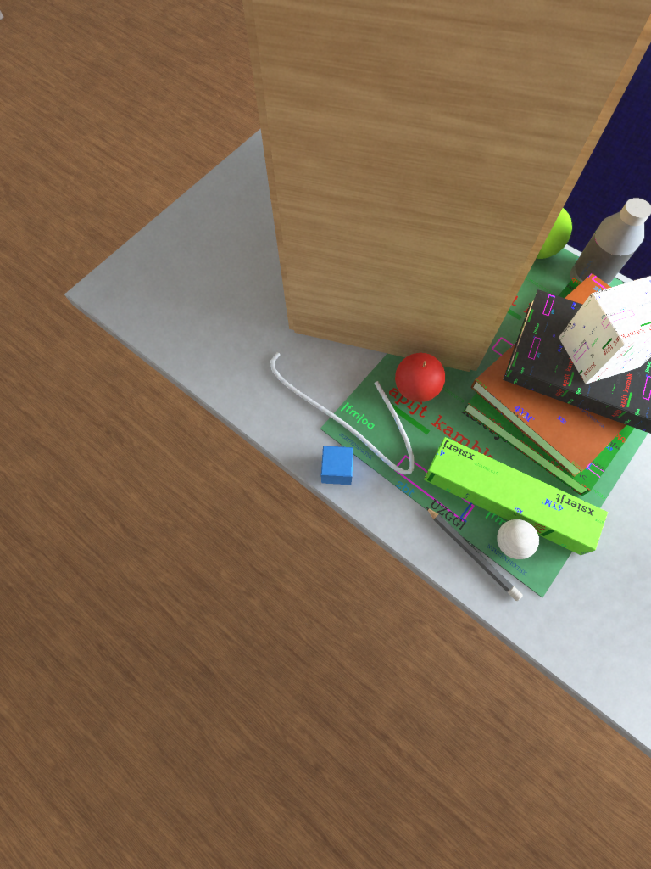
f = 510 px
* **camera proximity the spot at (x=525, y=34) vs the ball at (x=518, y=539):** spot at (x=525, y=34)
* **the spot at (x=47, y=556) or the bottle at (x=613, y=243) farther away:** spot at (x=47, y=556)
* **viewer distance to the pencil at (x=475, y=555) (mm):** 565
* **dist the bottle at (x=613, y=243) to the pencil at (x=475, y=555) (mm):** 415
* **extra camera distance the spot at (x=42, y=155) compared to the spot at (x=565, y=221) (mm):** 1469
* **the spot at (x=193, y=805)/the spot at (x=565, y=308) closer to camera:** spot at (x=565, y=308)
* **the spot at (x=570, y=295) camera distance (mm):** 651
